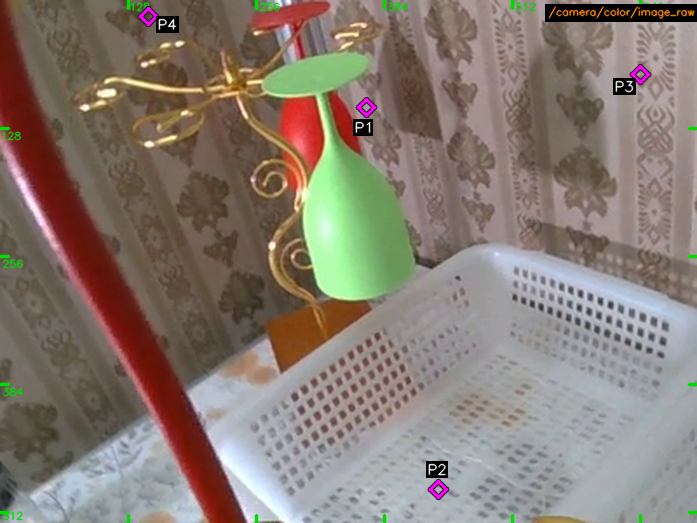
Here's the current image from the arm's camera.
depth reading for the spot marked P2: 556 millimeters.
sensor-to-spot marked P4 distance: 716 millimeters.
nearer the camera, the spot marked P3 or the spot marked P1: The spot marked P3.
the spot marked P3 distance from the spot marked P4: 482 millimeters.
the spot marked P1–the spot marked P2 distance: 460 millimeters.
